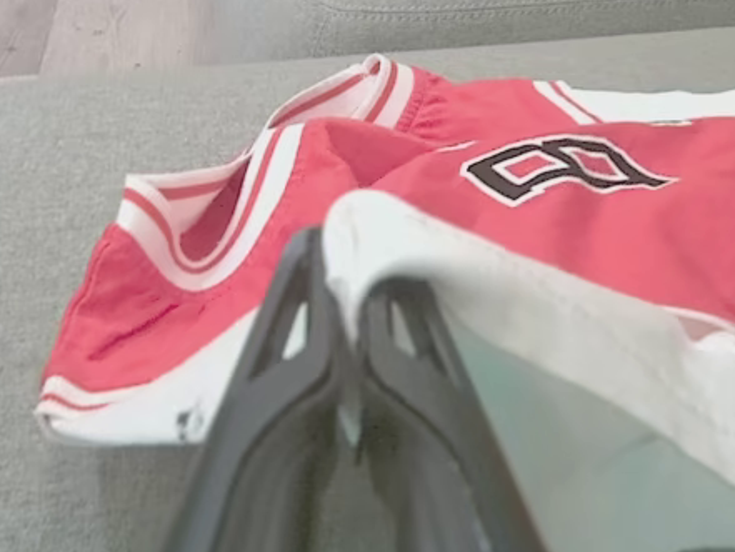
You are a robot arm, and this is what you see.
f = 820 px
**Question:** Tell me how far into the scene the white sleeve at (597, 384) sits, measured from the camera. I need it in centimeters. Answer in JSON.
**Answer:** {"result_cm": 10.9}

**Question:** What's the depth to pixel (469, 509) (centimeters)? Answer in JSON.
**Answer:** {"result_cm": 6.9}

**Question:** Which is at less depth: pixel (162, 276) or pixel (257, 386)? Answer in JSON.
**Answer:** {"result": "pixel (257, 386)"}

